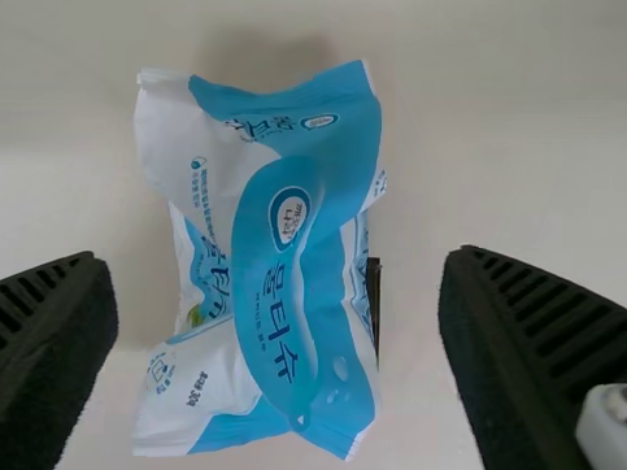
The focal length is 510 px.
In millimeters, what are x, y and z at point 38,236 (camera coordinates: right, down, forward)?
(-107, 1, 195)

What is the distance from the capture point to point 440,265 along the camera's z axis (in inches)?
8.58

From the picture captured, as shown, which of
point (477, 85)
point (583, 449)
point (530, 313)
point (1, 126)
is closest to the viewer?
point (583, 449)

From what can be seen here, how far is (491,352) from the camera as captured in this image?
8.7 centimetres

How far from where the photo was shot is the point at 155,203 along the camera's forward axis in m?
0.199

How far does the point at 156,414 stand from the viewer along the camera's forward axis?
151 mm

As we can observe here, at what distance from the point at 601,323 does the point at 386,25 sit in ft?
0.508

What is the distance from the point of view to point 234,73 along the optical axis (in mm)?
197

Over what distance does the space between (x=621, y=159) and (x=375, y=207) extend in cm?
11.4

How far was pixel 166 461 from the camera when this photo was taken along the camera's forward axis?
0.698 ft

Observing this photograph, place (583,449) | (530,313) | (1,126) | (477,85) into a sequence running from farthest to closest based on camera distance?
(477,85) > (1,126) > (530,313) > (583,449)

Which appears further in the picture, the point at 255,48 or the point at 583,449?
the point at 255,48

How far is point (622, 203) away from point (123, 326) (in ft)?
0.728

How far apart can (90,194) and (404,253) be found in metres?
0.129

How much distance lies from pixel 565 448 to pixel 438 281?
15.3cm

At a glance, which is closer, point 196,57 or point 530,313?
point 530,313

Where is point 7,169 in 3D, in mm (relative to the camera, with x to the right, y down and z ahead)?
(-117, -25, 191)

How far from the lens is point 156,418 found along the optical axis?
151 millimetres

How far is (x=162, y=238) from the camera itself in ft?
0.660

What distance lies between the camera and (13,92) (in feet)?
0.615

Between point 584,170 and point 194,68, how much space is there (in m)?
0.172

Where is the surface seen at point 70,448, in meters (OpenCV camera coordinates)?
(-0.099, 0.087, 0.207)
